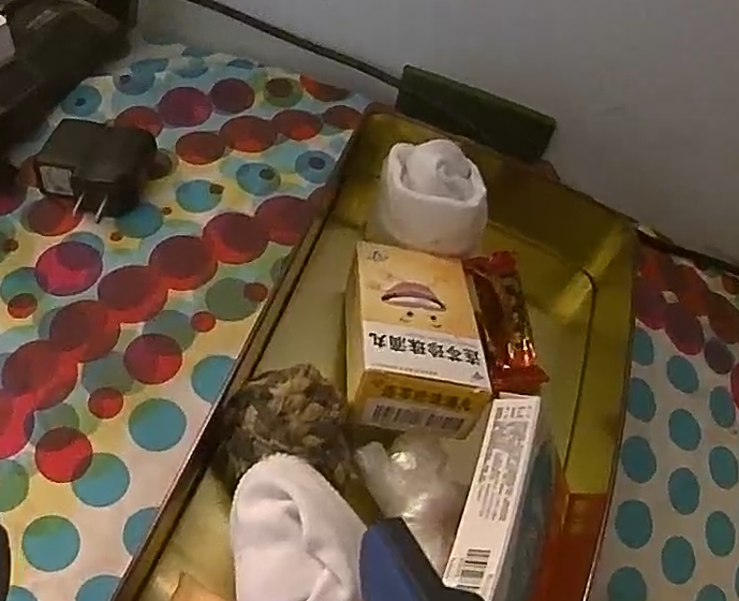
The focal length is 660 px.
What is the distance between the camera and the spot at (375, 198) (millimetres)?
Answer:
318 millimetres
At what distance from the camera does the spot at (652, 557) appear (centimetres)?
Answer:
28.6 centimetres
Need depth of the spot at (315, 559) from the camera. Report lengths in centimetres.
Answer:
16.9 centimetres
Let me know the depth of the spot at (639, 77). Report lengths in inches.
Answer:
13.7 inches
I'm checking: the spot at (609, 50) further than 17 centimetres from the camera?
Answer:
Yes
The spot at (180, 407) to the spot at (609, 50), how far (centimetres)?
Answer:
30.3 centimetres
